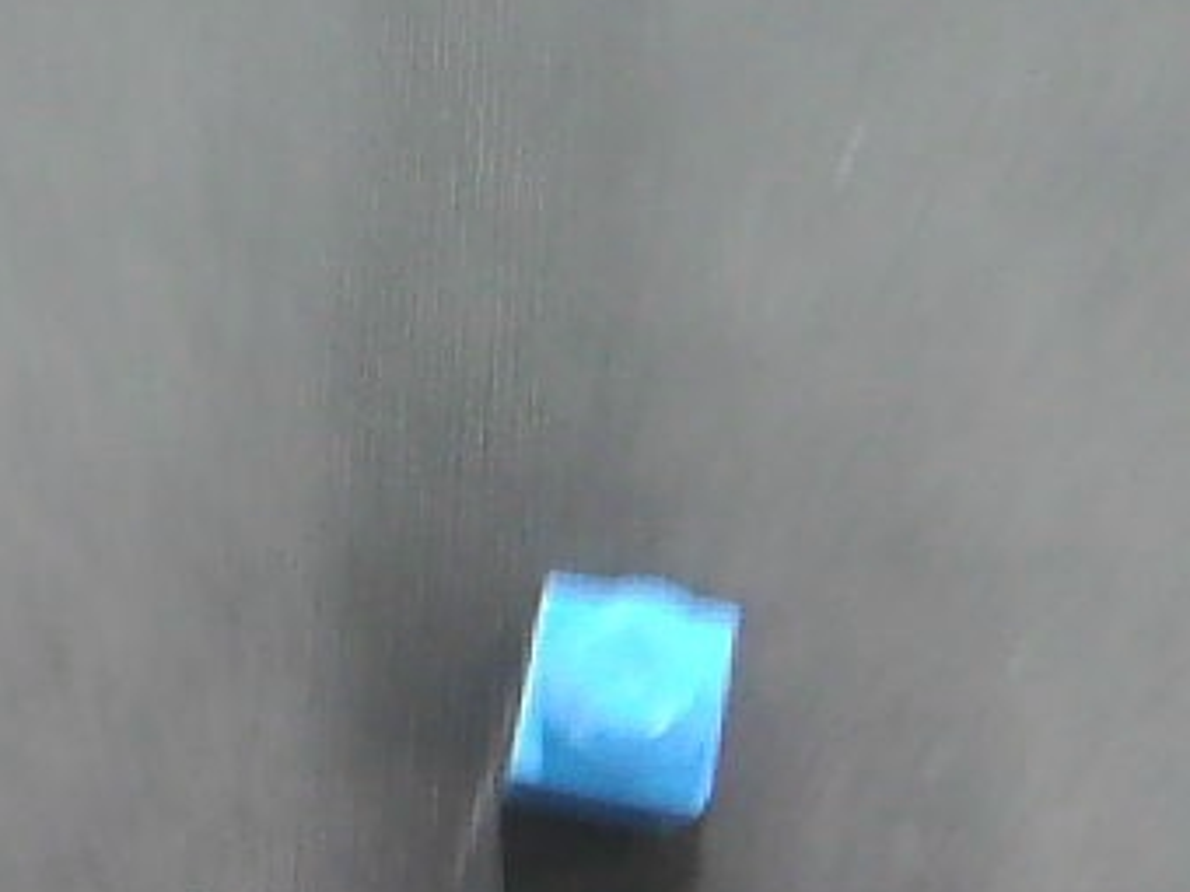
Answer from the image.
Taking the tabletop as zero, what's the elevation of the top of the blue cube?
Around 2.8 cm.

